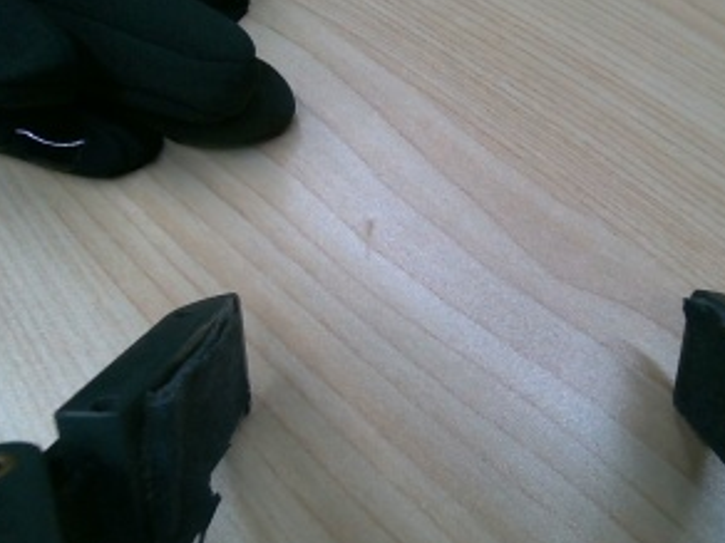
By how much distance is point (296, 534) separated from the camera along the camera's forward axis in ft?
0.305

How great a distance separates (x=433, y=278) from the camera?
11.6cm

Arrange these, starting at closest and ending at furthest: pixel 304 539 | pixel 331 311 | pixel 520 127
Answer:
pixel 304 539, pixel 331 311, pixel 520 127

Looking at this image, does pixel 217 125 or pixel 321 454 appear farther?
pixel 217 125

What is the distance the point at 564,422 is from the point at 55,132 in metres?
0.128

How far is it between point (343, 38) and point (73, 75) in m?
0.071

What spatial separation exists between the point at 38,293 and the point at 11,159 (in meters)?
0.041

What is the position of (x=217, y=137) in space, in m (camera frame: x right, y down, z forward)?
(-0.035, -0.032, 0.135)

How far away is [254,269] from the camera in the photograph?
12.0cm

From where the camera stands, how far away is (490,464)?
3.78 inches

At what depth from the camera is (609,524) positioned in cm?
9.0

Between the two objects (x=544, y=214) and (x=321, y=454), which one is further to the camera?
(x=544, y=214)

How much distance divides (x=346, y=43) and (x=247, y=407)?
0.106m

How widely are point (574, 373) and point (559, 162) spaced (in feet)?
0.179

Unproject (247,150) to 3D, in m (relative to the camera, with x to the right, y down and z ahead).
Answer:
(-0.028, -0.030, 0.137)

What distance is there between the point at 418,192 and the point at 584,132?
4.7 centimetres

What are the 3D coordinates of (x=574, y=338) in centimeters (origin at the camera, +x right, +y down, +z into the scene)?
(4.4, 1.4, 10.7)

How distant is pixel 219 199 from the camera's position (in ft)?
0.426

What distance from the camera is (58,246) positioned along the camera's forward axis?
126 millimetres

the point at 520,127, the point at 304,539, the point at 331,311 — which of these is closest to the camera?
the point at 304,539

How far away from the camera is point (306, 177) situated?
13.2 centimetres

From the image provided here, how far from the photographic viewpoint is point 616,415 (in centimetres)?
9.9
